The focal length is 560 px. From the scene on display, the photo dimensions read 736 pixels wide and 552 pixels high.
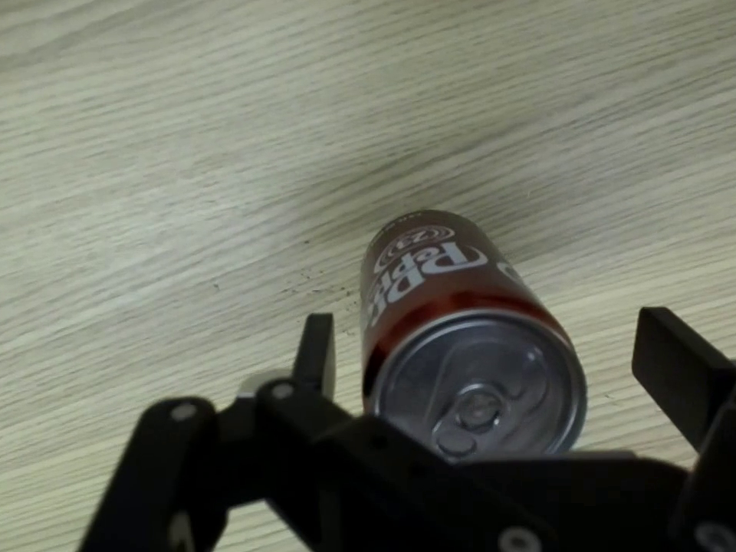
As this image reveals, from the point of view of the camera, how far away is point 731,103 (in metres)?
0.217

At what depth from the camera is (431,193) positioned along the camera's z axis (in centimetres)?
22.9

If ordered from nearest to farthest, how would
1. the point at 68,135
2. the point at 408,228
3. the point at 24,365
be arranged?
the point at 408,228 < the point at 68,135 < the point at 24,365

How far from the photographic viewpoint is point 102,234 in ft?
0.769

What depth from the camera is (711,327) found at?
24.9cm

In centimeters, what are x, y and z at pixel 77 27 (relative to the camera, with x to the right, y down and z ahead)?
(-10.6, -9.1, 20.9)

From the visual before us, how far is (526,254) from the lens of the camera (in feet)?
0.781

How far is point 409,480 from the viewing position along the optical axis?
0.084 metres

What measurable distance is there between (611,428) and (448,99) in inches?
6.77

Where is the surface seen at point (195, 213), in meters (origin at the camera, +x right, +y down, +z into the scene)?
(-0.071, -0.026, 0.232)

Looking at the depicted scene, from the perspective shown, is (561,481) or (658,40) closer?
(561,481)

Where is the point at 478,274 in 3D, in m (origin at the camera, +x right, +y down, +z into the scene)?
(0.030, -0.001, 0.151)

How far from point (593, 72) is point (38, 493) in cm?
31.2

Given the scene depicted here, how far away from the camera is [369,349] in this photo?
0.145 m

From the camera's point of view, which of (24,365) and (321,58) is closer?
(321,58)

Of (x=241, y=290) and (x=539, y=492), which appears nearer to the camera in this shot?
(x=539, y=492)

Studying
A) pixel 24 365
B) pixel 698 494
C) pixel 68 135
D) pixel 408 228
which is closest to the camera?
pixel 698 494

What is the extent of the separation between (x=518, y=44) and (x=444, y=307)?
12.7 cm

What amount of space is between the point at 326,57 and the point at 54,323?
0.162 metres

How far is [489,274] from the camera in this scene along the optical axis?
15.0 centimetres

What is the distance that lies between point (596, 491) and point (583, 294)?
0.547 ft

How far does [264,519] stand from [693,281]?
0.756 ft

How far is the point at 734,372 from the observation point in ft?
0.407
